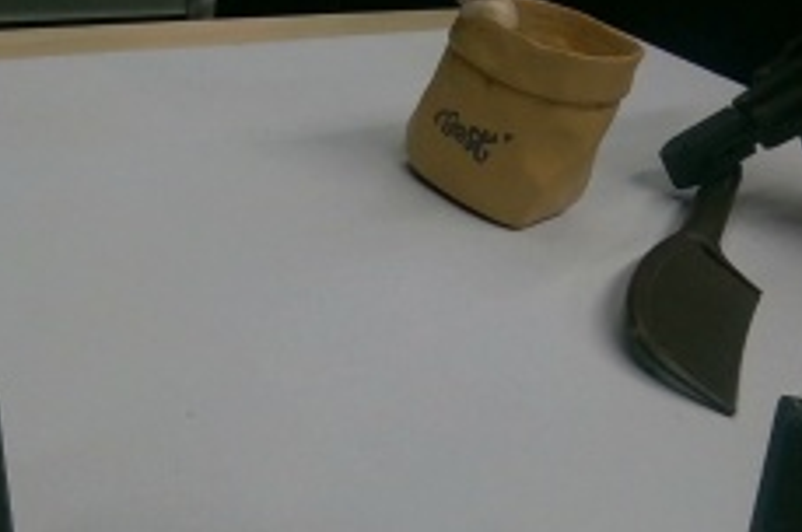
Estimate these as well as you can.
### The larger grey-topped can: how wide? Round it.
larger grey-topped can not visible

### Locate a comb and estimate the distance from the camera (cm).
no comb visible

